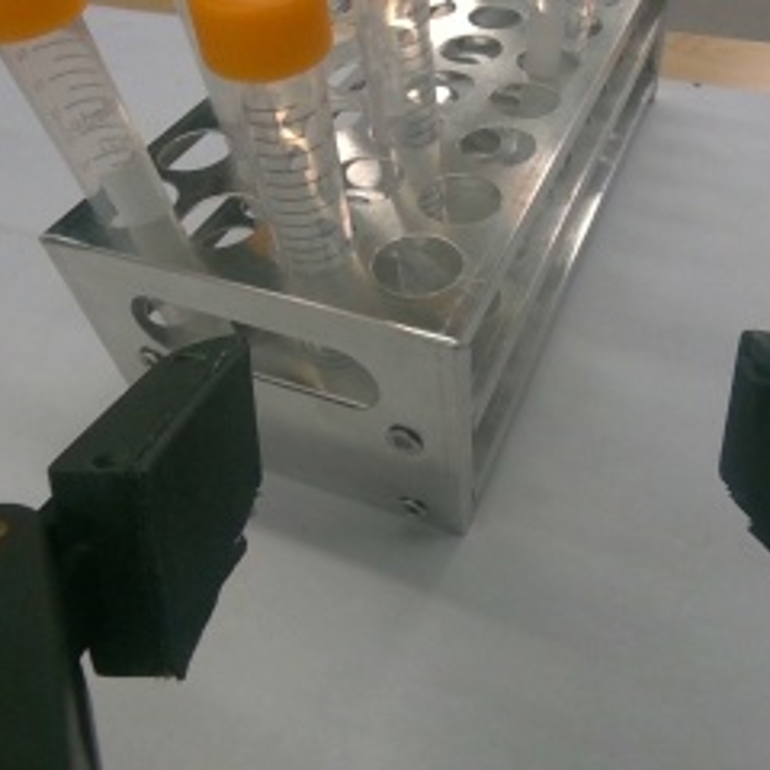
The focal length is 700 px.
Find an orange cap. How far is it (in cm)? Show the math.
Location: (264, 40)
Edges: (200, 41), (332, 41)
Apparent span = 332 − 200 = 132 px
Physical span ≈ 2.0 cm
Depth = focal length × physical span ÷ apparent span = 700 × 2.0 ÷ 132 = 10.6 cm
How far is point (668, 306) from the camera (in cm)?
23.5
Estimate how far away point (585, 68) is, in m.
0.190
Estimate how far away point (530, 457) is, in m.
0.198
